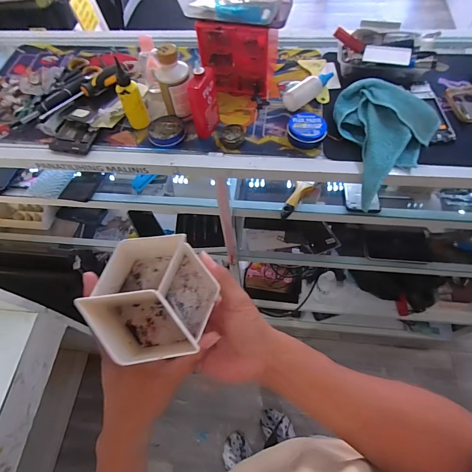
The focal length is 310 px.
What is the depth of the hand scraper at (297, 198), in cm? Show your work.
Edge pixels: (315, 183), (281, 218)
True size ≈ 11.1 cm
Apparent size = √((315 - 281)² + (218 - 183)²) = 49 px
Distance = focal length · true size / apparent size = 310 · 11.1 / 49 = 70.2 cm
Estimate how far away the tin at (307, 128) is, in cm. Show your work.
Edge pixels: (286, 130), (327, 130)
True size ≈ 6.9 cm
Apparent size = 327 - 286 = 41 px
Distance = focal length · true size / apparent size = 310 · 6.9 / 41 = 52.2 cm
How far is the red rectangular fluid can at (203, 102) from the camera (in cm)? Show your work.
Edge pixels: (198, 66), (209, 137)
True size ≈ 11.6 cm
Apparent size = √((209 - 198)² + (137 - 66)²) = 72 px
Distance = focal length · true size / apparent size = 310 · 11.6 / 72 = 49.9 cm
